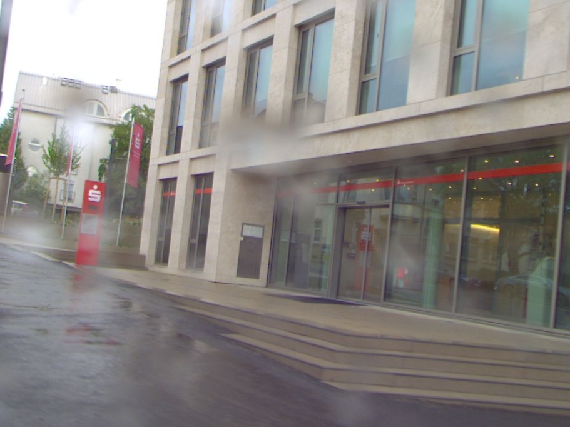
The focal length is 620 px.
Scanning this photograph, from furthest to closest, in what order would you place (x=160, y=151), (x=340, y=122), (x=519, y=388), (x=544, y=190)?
1. (x=544, y=190)
2. (x=160, y=151)
3. (x=340, y=122)
4. (x=519, y=388)

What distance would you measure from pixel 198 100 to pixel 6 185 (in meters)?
14.0

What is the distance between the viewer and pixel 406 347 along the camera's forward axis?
7.40m

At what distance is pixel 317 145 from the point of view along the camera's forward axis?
16.0 m

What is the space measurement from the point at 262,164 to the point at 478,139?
716cm

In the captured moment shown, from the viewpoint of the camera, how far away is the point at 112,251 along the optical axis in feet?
92.5

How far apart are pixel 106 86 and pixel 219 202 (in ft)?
180

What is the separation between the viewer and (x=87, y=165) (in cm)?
6411

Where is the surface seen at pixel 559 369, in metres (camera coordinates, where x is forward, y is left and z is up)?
(7.37, -3.22, -1.78)

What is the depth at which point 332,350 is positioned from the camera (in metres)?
7.03

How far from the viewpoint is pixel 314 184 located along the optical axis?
21.0 meters

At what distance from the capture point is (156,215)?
23.8 metres

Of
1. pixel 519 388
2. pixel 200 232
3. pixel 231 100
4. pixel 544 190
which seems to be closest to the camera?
pixel 519 388

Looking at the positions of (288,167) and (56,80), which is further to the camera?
(56,80)

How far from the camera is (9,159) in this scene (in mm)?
27126

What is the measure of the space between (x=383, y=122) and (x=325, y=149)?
2.05m

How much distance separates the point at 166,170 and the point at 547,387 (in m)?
18.5

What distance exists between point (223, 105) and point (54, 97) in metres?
50.5

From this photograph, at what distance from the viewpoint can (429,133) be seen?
12928mm

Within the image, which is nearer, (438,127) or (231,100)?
(438,127)

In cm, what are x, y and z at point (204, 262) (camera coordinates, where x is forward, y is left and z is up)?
(2054, 272, -159)

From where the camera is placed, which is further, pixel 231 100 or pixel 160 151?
pixel 160 151

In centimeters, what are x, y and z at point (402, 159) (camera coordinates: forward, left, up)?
(1499, -278, 124)
